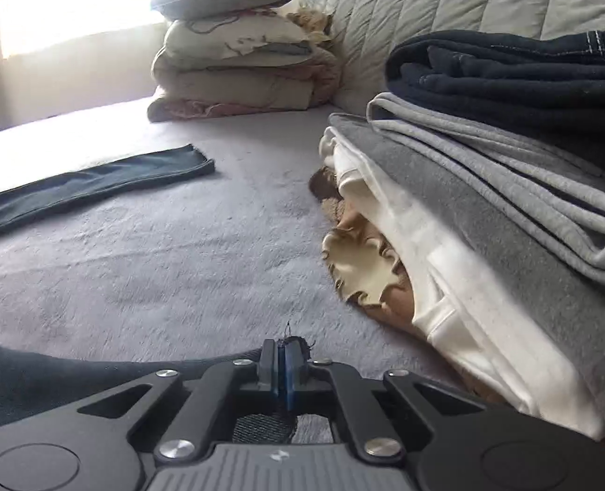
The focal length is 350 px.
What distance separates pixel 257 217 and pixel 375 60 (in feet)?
2.172

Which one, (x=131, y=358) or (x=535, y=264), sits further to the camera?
(x=131, y=358)

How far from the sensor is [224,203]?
39.8cm

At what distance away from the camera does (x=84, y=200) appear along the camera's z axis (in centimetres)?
40.4

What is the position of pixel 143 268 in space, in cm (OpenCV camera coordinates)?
(-13.9, 1.9, 28.4)

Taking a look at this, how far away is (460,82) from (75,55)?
2.739 m

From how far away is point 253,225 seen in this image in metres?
0.353

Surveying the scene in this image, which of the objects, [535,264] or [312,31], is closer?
[535,264]

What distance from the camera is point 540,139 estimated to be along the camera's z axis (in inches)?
5.41

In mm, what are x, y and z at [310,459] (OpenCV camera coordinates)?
(2, 36, 51)

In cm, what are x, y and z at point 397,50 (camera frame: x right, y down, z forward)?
(7.5, -15.1, 23.3)

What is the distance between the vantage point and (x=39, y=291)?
24.6 centimetres

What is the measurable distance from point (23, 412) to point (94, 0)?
113.80 inches

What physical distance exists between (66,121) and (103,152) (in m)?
0.742

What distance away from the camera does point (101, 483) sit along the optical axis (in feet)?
0.125

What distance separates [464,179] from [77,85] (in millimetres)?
2743

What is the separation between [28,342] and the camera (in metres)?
0.195

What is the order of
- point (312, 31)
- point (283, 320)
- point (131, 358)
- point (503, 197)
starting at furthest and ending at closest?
point (312, 31)
point (283, 320)
point (131, 358)
point (503, 197)

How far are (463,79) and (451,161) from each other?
5.1 centimetres

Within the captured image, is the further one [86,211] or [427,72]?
[86,211]

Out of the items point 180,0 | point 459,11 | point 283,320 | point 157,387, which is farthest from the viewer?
point 180,0

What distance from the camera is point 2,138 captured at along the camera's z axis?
3.283 ft

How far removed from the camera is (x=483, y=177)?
0.534ft
